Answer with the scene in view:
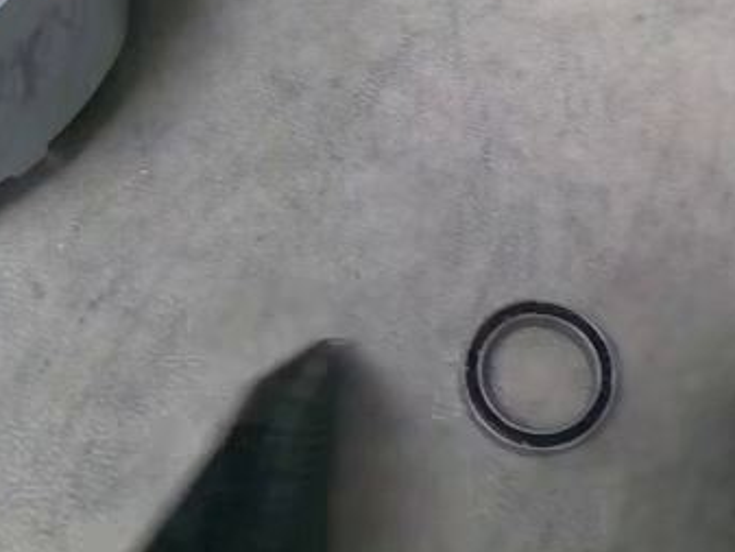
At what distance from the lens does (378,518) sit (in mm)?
102

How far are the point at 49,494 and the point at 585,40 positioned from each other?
0.315ft

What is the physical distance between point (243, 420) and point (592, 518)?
44 millimetres

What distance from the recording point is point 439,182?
0.118 meters

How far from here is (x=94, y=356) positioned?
10.8 centimetres

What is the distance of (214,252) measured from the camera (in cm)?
11.4

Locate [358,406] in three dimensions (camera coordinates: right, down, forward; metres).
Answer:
(-0.001, 0.016, 0.107)

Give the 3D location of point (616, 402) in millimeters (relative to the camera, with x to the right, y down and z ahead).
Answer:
(32, 16, 108)

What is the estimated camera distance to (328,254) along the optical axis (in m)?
0.115

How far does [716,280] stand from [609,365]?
0.067 feet

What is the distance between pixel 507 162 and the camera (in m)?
0.119

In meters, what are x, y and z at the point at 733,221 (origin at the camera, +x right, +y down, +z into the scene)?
(0.052, -0.008, 0.118)

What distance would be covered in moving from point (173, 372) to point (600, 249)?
5.8 cm

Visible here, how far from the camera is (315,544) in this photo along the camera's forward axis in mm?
84

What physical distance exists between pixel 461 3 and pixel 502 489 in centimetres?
7.2

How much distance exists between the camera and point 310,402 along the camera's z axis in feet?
0.302

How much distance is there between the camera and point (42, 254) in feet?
0.370
